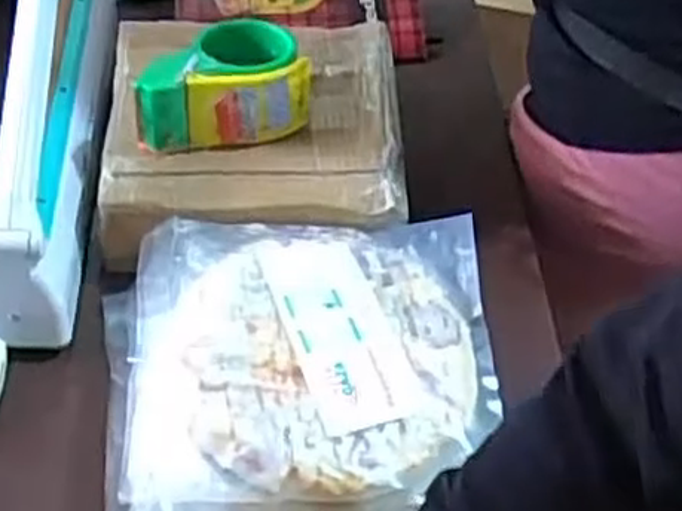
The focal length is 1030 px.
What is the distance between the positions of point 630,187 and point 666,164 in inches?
1.45

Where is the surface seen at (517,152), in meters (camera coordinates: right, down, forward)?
(0.163, -0.097, 0.978)

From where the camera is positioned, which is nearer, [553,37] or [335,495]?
[335,495]

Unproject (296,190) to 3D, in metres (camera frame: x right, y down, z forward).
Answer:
(-0.035, -0.049, 0.787)

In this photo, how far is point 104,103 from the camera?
92.3 centimetres

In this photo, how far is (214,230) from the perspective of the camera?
0.761 meters

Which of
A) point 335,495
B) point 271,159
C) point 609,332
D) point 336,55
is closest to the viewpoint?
point 609,332

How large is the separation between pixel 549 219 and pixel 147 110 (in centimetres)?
40.2

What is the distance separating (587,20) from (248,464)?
0.447 metres

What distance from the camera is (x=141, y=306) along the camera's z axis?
0.729 meters

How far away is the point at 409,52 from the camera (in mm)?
1035

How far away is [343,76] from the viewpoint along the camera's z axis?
88.8 centimetres

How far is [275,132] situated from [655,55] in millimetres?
293

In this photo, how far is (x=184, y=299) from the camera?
71.6cm

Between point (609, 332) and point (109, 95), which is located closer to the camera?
point (609, 332)

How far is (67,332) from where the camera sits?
0.741m

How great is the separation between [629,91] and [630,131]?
0.105 ft

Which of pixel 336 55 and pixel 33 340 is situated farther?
pixel 336 55

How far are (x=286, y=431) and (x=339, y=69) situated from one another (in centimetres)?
36.5

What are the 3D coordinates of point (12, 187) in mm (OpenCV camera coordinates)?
(-233, -48, 712)

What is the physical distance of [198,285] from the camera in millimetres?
721

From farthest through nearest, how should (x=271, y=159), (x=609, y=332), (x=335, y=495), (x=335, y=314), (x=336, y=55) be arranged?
(x=336, y=55), (x=271, y=159), (x=335, y=314), (x=335, y=495), (x=609, y=332)

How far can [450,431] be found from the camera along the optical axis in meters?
0.668
